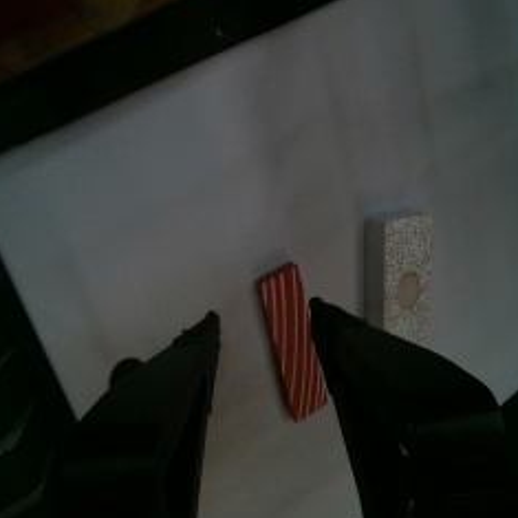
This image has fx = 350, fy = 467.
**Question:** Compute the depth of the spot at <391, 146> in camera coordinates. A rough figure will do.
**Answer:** Looks like 228 mm.

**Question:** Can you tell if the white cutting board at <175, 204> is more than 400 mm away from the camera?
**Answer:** nope

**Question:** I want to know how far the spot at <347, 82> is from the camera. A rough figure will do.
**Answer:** It's about 214 mm away.

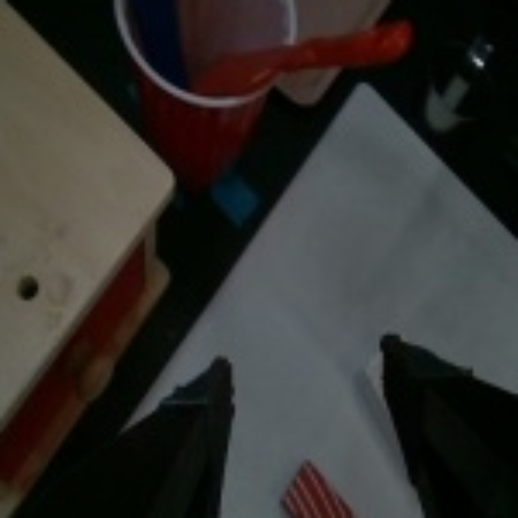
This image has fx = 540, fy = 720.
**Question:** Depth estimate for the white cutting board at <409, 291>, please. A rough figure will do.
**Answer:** Its depth is about 381 mm.

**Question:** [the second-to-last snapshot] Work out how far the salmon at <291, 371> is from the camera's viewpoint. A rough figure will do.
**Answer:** Estimated at 219 mm.

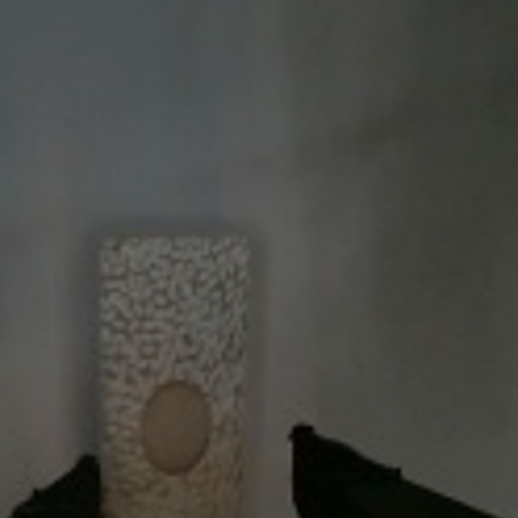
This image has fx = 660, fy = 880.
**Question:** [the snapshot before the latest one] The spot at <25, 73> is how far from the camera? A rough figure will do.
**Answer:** 264 mm from the camera.

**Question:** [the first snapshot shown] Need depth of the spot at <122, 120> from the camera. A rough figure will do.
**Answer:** That's 181 mm.

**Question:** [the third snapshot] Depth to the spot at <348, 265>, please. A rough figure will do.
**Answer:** About 191 mm from the camera.

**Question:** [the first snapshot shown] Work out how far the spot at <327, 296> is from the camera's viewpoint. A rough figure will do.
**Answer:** About 229 mm.

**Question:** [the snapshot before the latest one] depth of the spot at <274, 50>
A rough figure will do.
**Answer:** 302 mm, roughly.

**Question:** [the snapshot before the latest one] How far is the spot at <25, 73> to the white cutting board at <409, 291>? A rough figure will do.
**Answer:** 260 mm or so.

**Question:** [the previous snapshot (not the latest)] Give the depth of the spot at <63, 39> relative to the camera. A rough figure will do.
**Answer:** About 400 mm from the camera.

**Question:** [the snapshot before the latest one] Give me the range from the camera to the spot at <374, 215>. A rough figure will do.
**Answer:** That's 394 mm.

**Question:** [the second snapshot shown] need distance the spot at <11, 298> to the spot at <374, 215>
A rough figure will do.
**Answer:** Best guess: 249 mm.

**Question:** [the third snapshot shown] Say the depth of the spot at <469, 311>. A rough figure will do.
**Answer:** Looks like 202 mm.

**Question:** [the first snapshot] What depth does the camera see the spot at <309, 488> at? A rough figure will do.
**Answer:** Maybe 245 mm.

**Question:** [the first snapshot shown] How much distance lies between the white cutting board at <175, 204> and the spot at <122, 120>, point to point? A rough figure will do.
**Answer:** Estimated: 42 mm.

